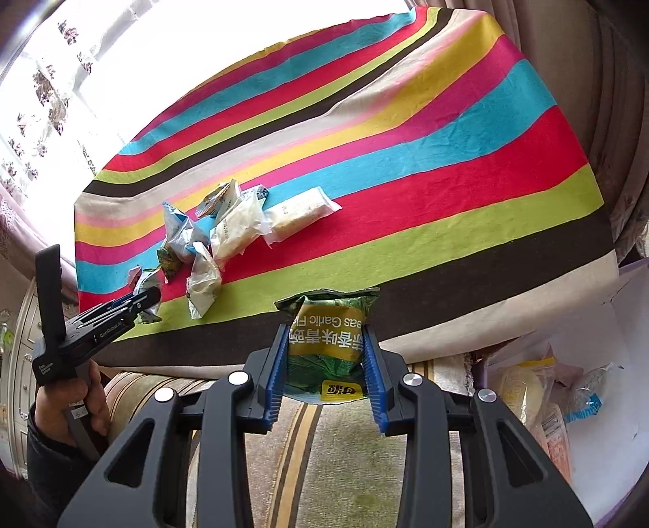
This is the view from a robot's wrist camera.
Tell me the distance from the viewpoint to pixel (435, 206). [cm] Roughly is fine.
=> 21
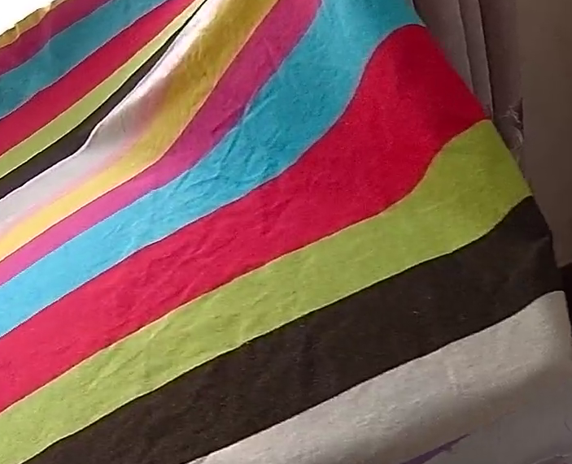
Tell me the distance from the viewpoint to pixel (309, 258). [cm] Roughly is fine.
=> 24
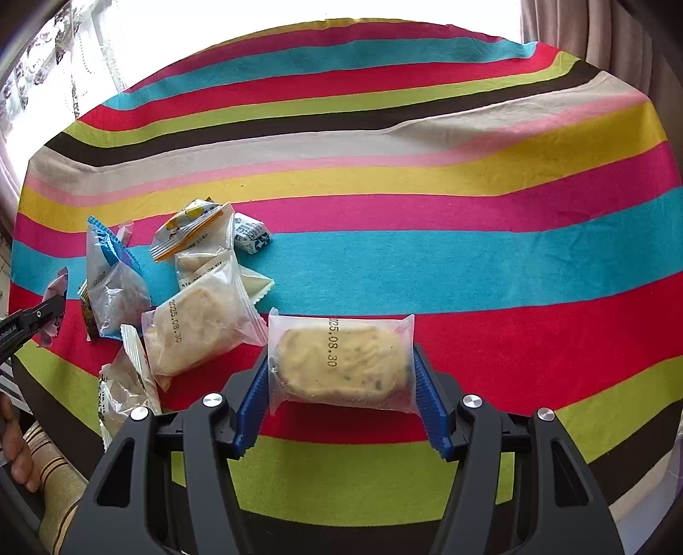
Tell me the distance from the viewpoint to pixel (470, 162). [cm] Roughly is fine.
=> 21
